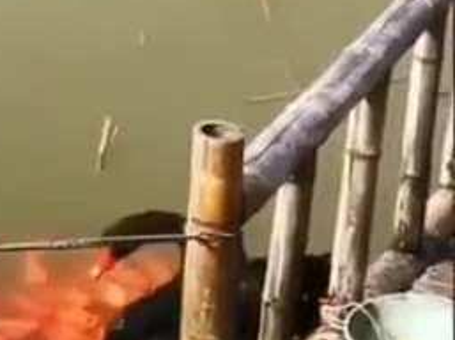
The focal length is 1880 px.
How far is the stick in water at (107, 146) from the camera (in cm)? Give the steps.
Edges: (111, 116), (99, 171)
Real span ≈ 16.8 cm
Apparent span = √((111 − 99)² + (171 − 116)²) = 56 px
Depth = focal length × real span ÷ apparent span = 1880 × 16.8 ÷ 56 = 564.0 cm
